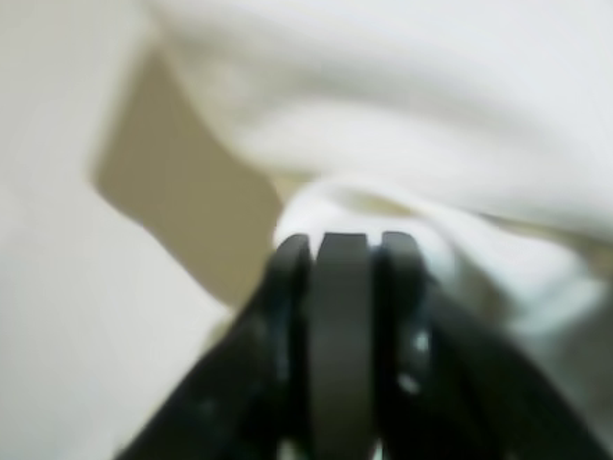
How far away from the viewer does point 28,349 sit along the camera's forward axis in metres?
0.205

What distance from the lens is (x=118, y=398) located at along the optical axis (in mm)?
205

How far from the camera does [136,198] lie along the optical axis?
222 mm

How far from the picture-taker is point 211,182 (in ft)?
0.743

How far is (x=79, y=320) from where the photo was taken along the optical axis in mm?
209

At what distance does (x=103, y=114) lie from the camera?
0.741ft

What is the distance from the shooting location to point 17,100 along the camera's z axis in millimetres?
223

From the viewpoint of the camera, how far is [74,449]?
0.199 meters

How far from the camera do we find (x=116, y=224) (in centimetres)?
21.8
